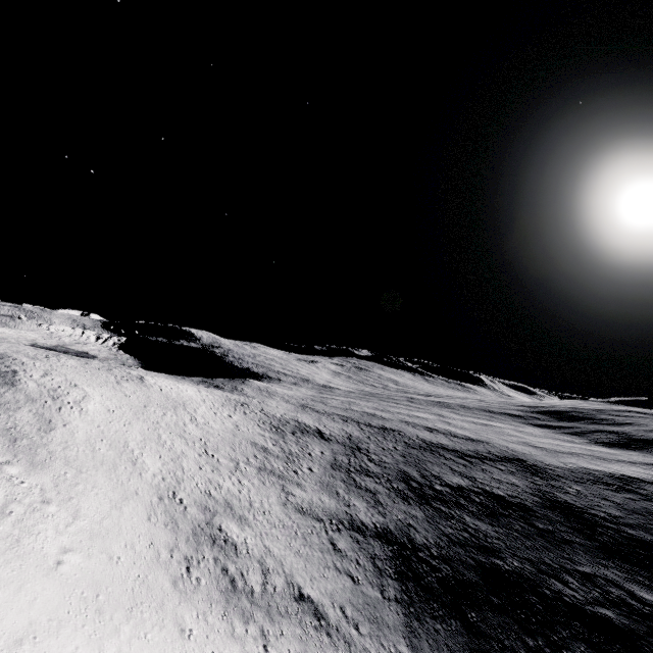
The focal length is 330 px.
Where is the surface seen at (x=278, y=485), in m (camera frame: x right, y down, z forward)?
(-6.34, 20.76, 42.72)

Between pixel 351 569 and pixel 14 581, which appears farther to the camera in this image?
pixel 351 569

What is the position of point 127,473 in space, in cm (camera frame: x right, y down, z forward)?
(-1946, 1439, 3186)

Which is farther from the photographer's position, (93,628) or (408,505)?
(408,505)

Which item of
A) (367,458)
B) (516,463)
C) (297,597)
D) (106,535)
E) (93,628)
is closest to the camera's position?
(93,628)

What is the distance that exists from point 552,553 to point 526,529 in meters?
4.66

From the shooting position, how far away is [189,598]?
22969 mm

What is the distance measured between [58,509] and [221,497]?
49.6 feet

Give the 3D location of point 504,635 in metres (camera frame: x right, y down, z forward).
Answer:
(15.04, 26.07, 27.58)

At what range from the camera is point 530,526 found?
143 feet

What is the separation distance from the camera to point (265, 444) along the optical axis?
5441cm

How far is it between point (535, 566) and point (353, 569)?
20863mm

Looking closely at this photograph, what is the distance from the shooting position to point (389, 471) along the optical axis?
5541cm

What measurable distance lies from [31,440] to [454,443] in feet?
251

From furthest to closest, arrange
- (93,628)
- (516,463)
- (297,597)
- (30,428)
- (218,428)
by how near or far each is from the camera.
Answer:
(516,463), (218,428), (30,428), (297,597), (93,628)

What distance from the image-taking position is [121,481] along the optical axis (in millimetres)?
30609

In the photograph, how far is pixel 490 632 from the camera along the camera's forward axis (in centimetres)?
2783

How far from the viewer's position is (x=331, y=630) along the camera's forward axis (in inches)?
992

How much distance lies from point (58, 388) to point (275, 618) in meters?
34.7

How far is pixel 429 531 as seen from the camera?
40.8 metres

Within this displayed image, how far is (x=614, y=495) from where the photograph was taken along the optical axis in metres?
54.2

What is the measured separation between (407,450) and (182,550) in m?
50.2

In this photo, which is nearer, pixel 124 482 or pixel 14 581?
pixel 14 581
